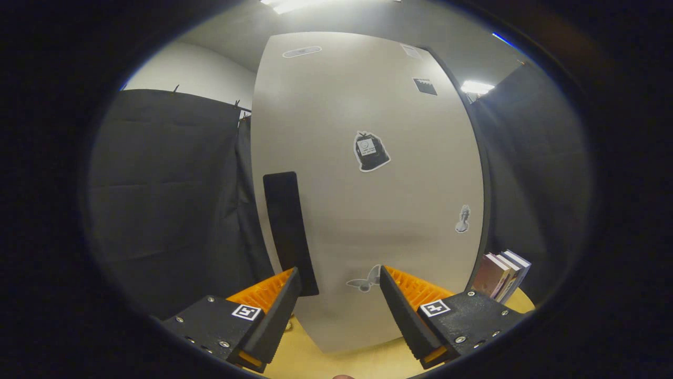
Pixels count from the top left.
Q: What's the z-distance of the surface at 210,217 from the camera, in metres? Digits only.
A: 0.763
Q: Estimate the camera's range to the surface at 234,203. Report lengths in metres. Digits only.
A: 0.939
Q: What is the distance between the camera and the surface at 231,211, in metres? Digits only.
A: 0.916
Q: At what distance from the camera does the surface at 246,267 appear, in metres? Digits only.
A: 0.889
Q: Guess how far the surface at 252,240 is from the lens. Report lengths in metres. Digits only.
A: 0.908
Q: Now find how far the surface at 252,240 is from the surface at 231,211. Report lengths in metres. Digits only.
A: 0.247
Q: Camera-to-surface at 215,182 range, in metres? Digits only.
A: 0.838
